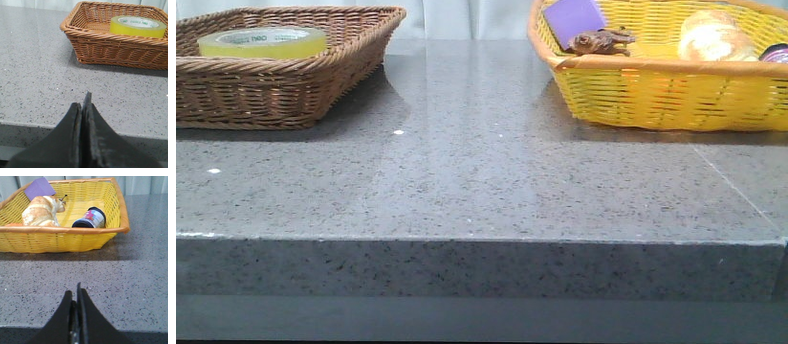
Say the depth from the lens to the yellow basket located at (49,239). About 268 millimeters.
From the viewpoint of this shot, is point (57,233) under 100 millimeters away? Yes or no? No.
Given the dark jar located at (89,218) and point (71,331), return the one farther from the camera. The dark jar located at (89,218).
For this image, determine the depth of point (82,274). About 258 millimeters.
